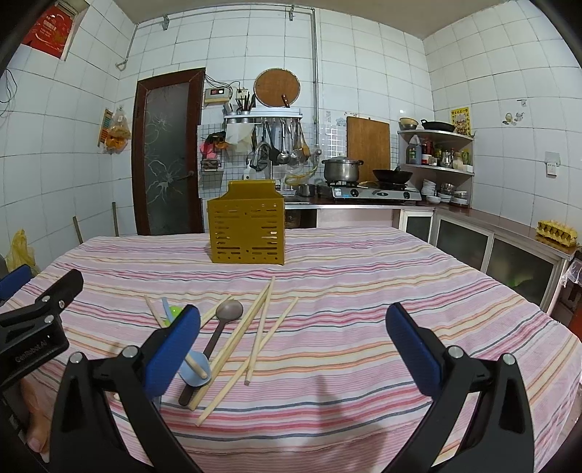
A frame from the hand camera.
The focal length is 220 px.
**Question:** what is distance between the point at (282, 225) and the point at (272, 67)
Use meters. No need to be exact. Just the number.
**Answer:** 1.75

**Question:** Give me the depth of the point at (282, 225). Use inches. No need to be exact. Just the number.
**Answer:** 17

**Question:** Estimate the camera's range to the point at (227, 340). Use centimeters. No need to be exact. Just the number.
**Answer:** 22

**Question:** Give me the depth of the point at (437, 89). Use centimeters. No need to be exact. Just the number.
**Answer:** 161

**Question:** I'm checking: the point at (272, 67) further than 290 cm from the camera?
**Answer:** No

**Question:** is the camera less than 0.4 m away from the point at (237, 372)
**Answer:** Yes

